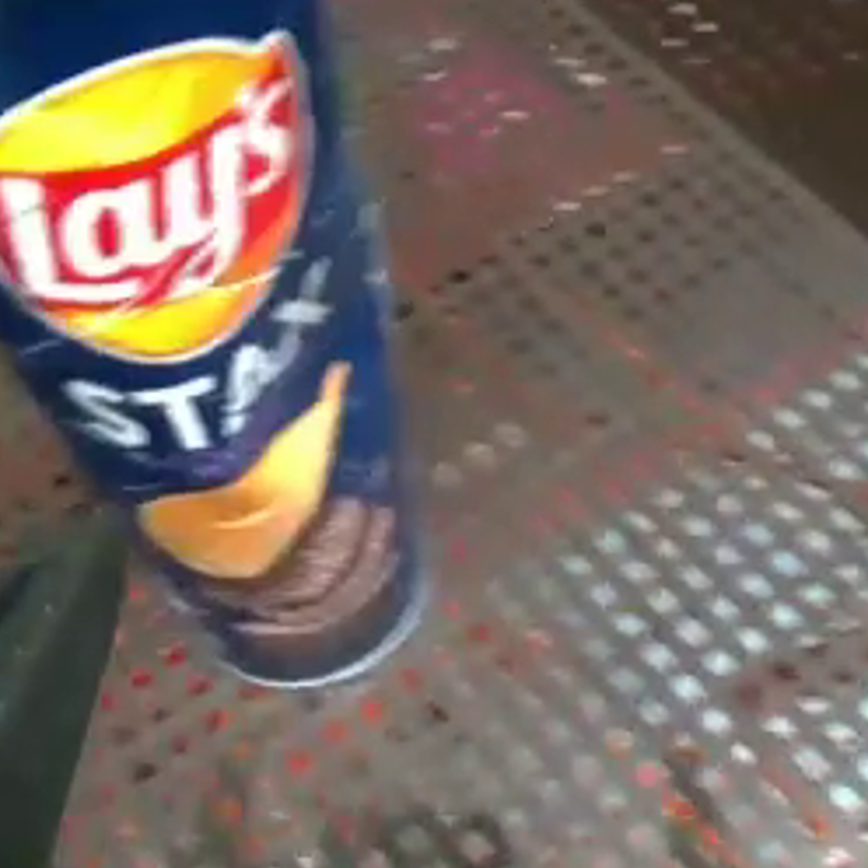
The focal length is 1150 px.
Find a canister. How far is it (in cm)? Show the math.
Position in the image: (197, 337)
Opposite edges: (1, 337), (336, 97)
Span in pixels = √((336 - 1)² + (337 - 97)²) = 412 px
Actual span ≈ 5.9 cm
Distance from the camera = focal length × actual span / span in pixels = 1150 × 5.9 / 412 = 16.5 cm
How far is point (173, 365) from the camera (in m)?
0.167
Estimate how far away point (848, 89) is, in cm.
32.2
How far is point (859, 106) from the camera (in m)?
0.321
